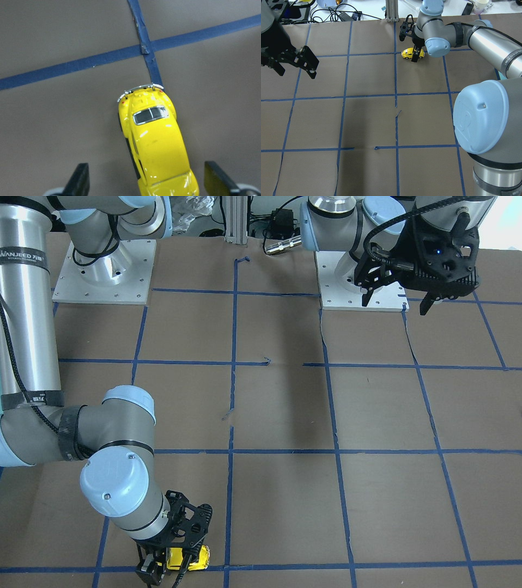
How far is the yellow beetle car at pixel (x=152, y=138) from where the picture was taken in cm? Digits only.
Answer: 13.6
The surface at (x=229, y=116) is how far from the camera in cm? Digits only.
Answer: 18.2
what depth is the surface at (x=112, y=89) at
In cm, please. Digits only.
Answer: 17.3
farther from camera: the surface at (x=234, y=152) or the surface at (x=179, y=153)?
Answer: surface at (x=234, y=152)
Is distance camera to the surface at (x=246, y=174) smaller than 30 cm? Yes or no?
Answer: Yes.
